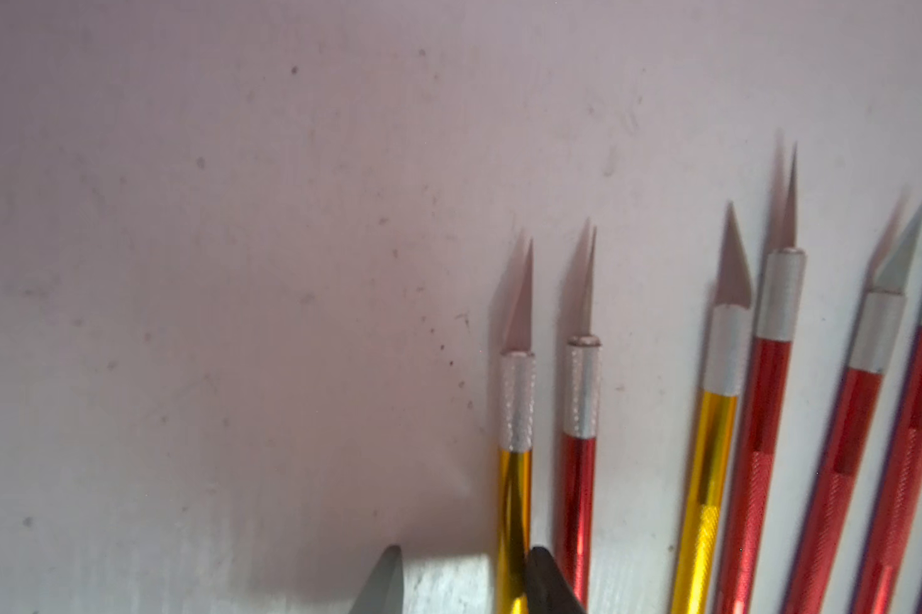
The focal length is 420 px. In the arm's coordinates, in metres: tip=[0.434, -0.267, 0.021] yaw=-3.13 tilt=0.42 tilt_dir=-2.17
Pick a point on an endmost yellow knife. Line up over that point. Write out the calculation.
Endmost yellow knife: pixel (512, 519)
Spot straight below the gripper: (458, 558)
Gap right in the picture ≈ 0.012 m
Gap up in the picture ≈ 0.010 m
Picture right, in the arm's axes = (cos(yaw), sin(yaw)) = (cos(-3.13), sin(-3.13)) = (-1.000, -0.012)
Picture up, in the arm's axes = (-sin(yaw), cos(yaw)) = (0.012, -1.000)
Move = gap right * picture right + gap up * picture up = 0.012 * (-1.000, -0.012) + 0.010 * (0.012, -1.000) = (-0.012, -0.010) m
New position = tip + move = (0.434, -0.267) + (-0.012, -0.010) = (0.422, -0.277) m
Distance to move = sqrt((-0.012)^2 + (-0.010)^2) = 0.016 m
Already lined up (within 0.02 m)? 0.016 < 0.02, so yes
